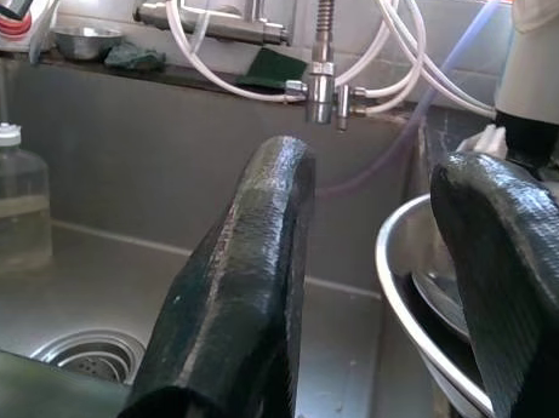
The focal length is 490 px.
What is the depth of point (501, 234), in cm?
6.9
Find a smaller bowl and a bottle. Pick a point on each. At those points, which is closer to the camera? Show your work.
Smaller bowl: at (81, 44), depth ≈ 58.2 cm
Bottle: at (5, 177), depth ≈ 52.6 cm
Depths: 52.6 < 58.2
Closer to the camera: bottle
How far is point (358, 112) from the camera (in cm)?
42.0
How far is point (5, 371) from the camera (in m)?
0.13
